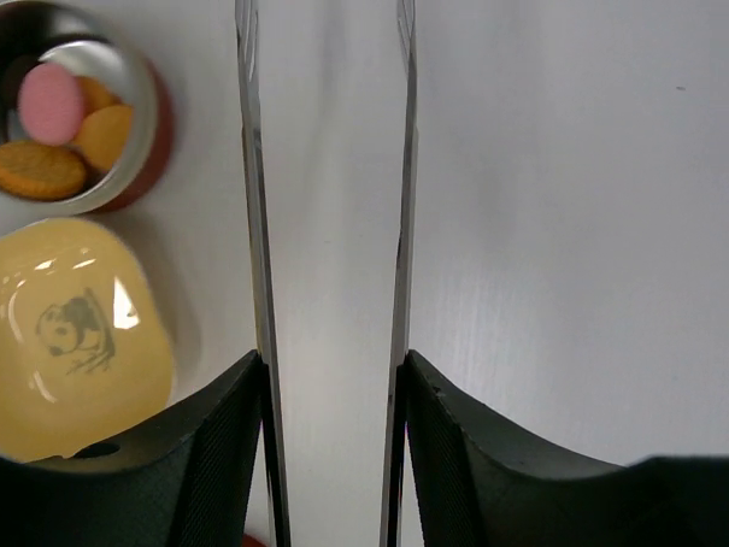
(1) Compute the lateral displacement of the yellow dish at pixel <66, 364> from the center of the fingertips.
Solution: 0.185 metres to the left
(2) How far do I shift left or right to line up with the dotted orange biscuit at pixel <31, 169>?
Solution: 0.172 metres to the left
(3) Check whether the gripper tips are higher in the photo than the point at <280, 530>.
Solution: yes
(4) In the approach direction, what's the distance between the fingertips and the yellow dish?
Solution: 0.089 metres
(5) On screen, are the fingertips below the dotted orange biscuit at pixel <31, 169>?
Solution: yes
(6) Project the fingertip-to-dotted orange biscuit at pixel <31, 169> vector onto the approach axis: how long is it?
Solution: 0.144 metres
